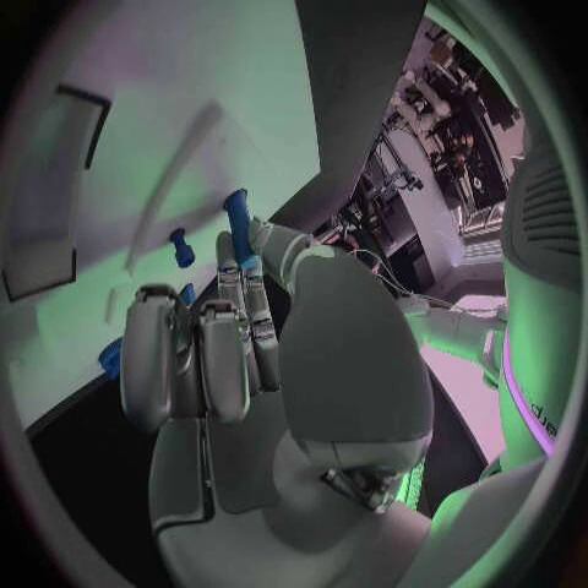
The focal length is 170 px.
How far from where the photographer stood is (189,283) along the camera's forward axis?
184 millimetres

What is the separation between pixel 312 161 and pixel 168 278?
0.18 meters

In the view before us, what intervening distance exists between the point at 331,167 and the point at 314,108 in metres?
0.13

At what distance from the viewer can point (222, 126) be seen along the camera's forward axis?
0.211ft

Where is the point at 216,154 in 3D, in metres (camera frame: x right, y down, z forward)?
(-0.042, -0.062, 0.075)

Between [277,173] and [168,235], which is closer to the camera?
[168,235]

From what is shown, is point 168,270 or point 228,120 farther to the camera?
point 168,270

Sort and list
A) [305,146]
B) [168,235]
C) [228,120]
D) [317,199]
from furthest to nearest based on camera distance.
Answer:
[317,199], [305,146], [168,235], [228,120]

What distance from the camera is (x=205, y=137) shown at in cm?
6.2

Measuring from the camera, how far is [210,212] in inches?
4.43

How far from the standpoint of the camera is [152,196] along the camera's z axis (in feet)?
0.21

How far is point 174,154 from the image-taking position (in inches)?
2.29

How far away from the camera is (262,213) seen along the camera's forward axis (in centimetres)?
18.9

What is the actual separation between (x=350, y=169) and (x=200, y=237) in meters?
0.29

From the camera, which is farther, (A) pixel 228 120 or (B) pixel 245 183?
(B) pixel 245 183

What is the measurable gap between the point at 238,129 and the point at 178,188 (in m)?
0.04

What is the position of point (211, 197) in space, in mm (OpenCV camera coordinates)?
(-55, -53, 100)

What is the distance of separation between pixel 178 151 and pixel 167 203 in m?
0.03

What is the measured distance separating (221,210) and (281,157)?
6.2 centimetres

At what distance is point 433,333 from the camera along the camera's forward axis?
33.8 centimetres

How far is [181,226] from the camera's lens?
0.10 m

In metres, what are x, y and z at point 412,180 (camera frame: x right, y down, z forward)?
(1.000, -0.740, 1.021)

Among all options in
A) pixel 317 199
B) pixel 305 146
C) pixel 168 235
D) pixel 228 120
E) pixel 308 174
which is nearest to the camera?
pixel 228 120
